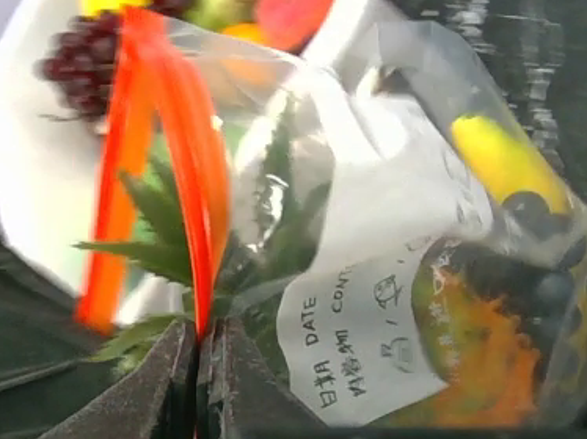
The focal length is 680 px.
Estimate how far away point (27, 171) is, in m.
0.592
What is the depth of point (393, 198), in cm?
18.0
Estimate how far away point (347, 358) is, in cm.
16.7
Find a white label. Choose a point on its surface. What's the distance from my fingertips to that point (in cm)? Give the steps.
Where the fingertips would meet: at (201, 333), depth: about 14.9 cm
White label: at (357, 356), depth: about 16.8 cm
Forward = object depth - fingertip depth = 16.8 - 14.9 = 1.9 cm
Right of the fingertips: about 3.7 cm
Down from the fingertips: about 0.8 cm
Total distance = sqrt(forward^2 + right^2 + down^2) = sqrt(1.9^2 + 3.7^2 + 0.8^2) = 4.2 cm
